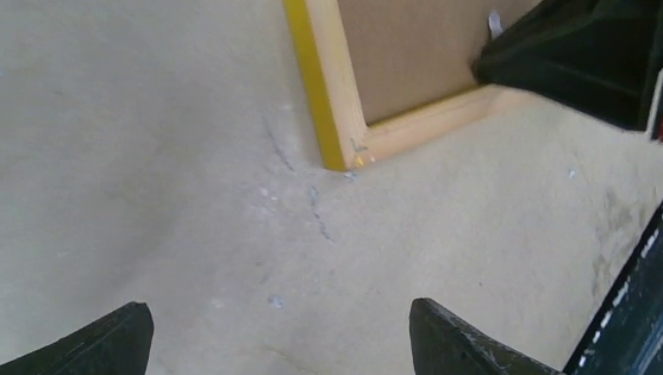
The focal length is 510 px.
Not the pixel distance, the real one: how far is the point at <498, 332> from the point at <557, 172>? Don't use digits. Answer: eleven centimetres
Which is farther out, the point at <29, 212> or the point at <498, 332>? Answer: the point at <498, 332>
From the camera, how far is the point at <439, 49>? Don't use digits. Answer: twenty-six centimetres
